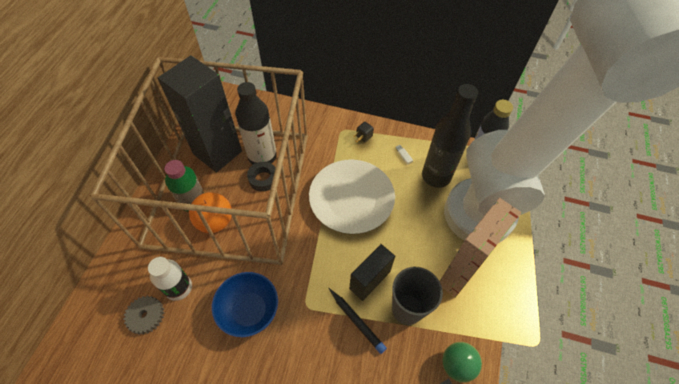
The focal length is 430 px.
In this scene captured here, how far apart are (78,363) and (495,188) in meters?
0.688

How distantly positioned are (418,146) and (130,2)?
574mm

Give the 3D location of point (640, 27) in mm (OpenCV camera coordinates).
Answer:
(284, -156, 407)

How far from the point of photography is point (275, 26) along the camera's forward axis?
119.2 centimetres

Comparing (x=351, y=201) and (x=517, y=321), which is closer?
(x=517, y=321)

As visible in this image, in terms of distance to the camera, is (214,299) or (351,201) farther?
(351,201)

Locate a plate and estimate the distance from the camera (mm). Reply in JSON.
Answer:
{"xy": [351, 196], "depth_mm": 819}

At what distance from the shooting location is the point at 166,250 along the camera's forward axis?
0.753 m

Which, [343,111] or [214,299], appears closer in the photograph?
[214,299]

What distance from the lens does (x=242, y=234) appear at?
66.0cm

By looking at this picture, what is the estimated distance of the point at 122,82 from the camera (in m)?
0.713

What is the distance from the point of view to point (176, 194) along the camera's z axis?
74.7 cm

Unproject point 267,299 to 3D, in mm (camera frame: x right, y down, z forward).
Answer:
(-118, 177, 709)

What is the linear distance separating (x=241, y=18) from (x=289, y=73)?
1986mm

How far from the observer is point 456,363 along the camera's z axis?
2.037ft

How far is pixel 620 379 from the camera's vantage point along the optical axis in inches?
59.55

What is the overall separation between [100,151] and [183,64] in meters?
0.197

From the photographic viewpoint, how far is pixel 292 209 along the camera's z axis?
79.8 cm

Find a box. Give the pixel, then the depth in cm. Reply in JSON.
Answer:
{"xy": [371, 272], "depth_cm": 66.8}
